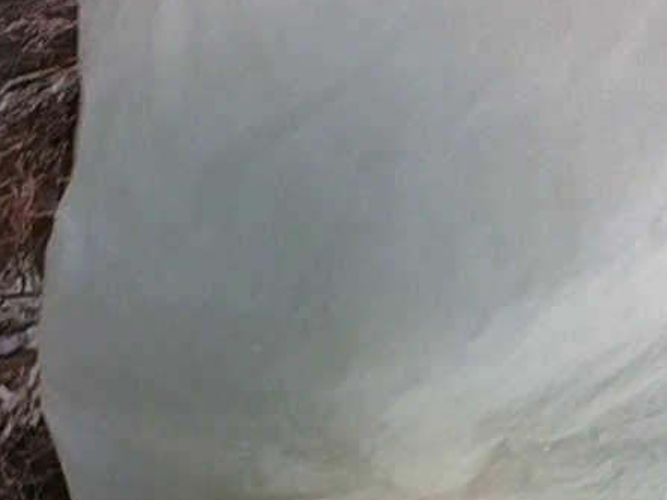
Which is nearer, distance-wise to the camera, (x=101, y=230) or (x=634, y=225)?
(x=101, y=230)

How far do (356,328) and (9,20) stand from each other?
0.439 ft

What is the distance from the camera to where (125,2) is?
13.8cm

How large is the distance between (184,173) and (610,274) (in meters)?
0.129

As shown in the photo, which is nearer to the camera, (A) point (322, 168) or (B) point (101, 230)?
(B) point (101, 230)

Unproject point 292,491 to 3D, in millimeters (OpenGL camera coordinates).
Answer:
(-10, -60, -119)

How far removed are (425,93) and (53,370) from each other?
0.128 m

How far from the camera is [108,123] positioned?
12.9 cm

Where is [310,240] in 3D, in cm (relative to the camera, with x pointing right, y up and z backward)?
(-0.6, 0.2, -13.7)

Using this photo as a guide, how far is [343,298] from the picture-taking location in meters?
0.135

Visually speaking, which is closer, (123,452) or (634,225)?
(123,452)

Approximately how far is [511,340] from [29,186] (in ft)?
0.448

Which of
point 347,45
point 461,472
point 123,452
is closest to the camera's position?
point 123,452

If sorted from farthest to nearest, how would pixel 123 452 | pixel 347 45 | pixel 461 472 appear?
1. pixel 347 45
2. pixel 461 472
3. pixel 123 452

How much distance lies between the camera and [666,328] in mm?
140

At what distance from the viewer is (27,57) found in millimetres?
121

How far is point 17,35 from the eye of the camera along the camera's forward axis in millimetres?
120

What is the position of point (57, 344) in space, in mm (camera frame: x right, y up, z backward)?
(-66, -22, -109)

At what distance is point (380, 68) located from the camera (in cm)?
15.0

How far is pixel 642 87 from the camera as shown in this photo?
0.155 m

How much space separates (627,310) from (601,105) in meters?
0.067

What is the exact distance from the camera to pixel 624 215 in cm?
14.8

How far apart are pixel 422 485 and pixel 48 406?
9.8 centimetres
